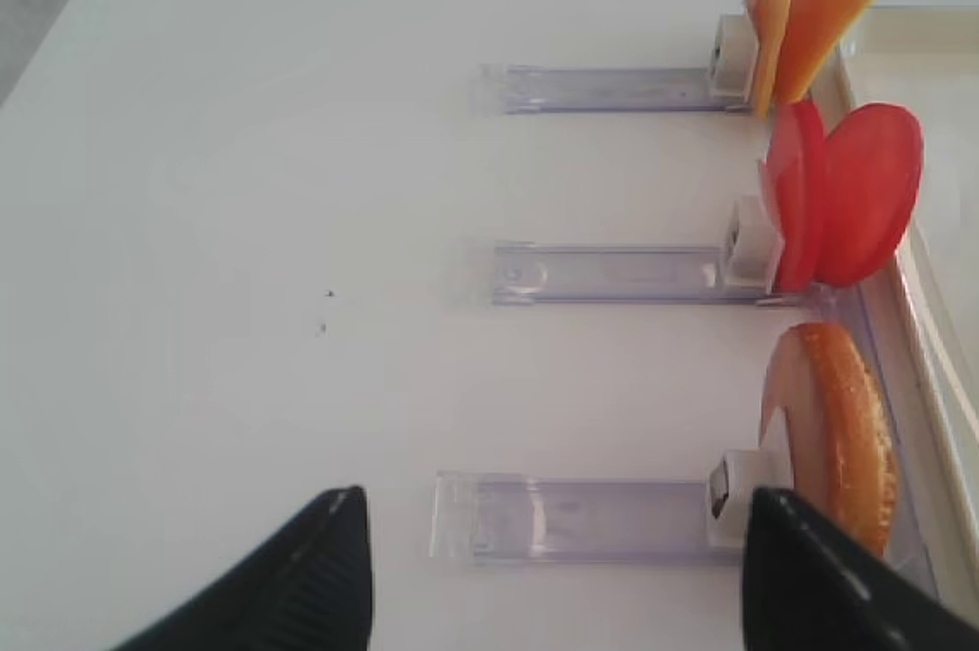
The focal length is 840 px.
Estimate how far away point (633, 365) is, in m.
0.37
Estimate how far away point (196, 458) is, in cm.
35.1
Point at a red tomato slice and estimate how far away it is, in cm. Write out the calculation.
Location: (875, 149)
Endpoints: (863, 279), (878, 103)
Span in pixels = sqrt((878 - 863)^2 + (279 - 103)^2) = 177 px
True span: about 7.5 cm
Distance = focal length * true span / span in pixels = 840 * 7.5 / 177 = 35.6 cm
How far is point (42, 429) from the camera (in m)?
0.36
